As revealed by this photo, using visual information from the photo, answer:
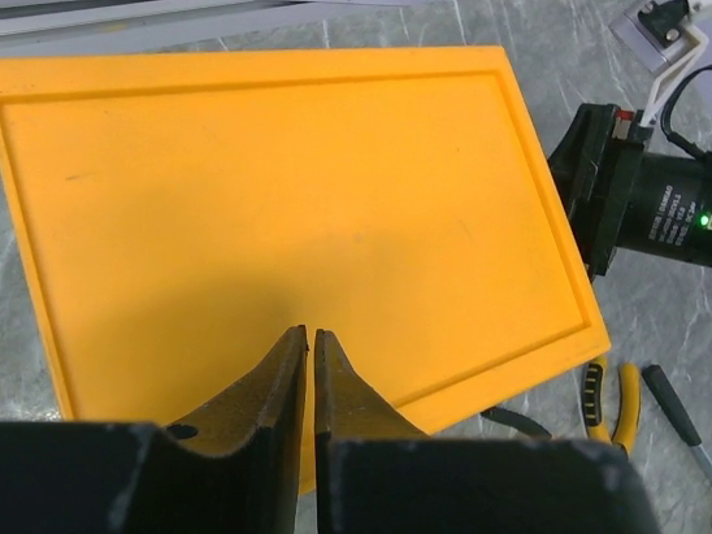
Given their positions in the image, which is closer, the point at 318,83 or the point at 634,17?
the point at 318,83

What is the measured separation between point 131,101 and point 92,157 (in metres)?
0.025

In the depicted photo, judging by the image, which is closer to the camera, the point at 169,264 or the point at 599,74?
the point at 169,264

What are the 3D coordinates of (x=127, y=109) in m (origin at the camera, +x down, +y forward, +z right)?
(-0.054, 0.171, -0.078)

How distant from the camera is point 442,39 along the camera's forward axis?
1.520ft

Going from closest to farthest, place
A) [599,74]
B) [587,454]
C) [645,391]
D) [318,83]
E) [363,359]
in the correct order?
[587,454] < [363,359] < [318,83] < [645,391] < [599,74]

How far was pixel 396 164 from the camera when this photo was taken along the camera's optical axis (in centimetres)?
21.9

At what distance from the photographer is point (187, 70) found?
181mm

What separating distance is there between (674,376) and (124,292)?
1.698ft

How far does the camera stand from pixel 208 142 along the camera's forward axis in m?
0.182

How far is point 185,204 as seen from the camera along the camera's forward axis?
0.566 feet

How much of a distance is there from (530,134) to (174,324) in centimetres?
19.2

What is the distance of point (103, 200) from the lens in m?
0.160

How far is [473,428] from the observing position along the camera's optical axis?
1.245 feet

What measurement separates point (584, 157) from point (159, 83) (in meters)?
0.210

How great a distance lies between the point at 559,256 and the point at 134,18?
32.5 centimetres

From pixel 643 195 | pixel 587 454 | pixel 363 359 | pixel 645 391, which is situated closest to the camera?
pixel 587 454

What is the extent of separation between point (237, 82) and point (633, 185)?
0.692ft

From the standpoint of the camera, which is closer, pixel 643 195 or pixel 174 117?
pixel 174 117

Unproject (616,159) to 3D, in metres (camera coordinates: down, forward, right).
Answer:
(-0.057, 0.275, 0.137)

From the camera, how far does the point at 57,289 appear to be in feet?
0.484

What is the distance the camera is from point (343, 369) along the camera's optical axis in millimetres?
109

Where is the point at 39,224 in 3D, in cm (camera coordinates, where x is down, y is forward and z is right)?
(-1.3, 15.0, -9.6)
